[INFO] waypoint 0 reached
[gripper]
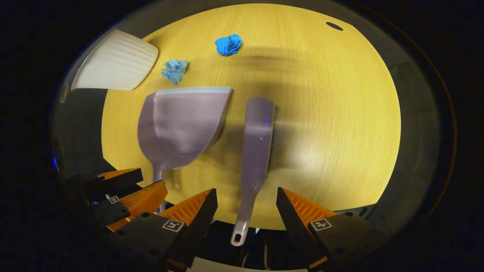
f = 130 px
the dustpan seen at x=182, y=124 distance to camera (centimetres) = 27
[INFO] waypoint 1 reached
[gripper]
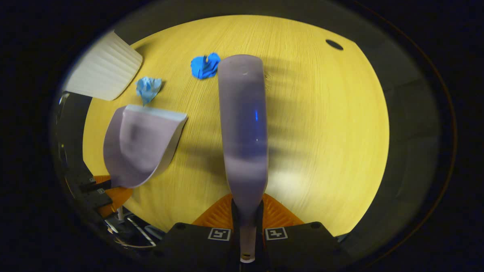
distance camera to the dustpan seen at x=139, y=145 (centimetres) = 19
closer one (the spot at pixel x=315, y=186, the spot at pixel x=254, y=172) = spot at pixel x=254, y=172
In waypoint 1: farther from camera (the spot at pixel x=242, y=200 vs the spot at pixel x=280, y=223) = spot at pixel x=242, y=200
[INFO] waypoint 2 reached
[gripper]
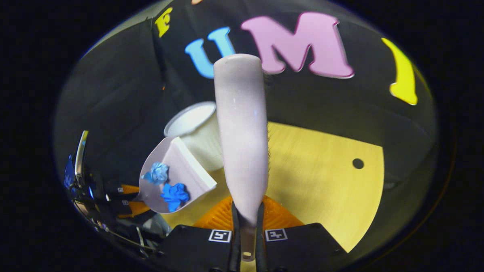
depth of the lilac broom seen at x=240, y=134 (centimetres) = 8
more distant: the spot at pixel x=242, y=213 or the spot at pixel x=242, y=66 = spot at pixel x=242, y=213
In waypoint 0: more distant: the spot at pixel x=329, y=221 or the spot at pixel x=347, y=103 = spot at pixel x=347, y=103
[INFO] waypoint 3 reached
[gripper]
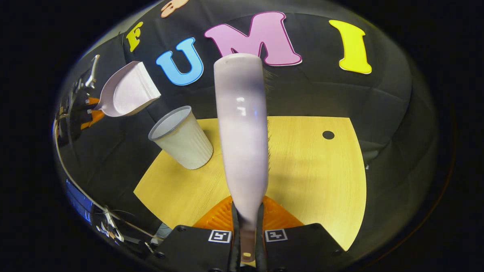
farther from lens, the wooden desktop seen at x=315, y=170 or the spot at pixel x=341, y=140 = spot at pixel x=341, y=140
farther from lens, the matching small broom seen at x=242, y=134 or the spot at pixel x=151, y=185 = spot at pixel x=151, y=185
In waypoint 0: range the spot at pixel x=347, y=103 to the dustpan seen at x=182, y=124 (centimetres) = 35
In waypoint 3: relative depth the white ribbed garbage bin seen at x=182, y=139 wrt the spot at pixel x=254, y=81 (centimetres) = 35
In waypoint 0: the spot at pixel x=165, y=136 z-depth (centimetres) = 27
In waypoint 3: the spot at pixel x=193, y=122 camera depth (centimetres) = 45
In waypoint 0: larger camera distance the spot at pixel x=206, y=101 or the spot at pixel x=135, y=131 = spot at pixel x=135, y=131
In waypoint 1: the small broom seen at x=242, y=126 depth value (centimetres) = 9
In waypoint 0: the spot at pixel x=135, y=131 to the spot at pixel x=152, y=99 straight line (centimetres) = 16
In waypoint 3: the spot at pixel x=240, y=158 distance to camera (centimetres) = 9
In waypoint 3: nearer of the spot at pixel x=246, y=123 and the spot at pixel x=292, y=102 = spot at pixel x=246, y=123
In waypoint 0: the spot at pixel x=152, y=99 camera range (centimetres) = 26
